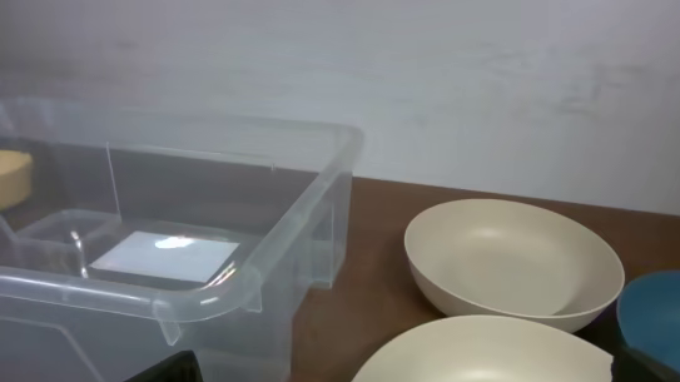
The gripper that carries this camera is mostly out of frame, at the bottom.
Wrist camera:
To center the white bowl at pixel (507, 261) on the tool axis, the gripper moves 119 millimetres right and 152 millimetres down.
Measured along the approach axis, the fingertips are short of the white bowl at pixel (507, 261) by 319 millimetres.
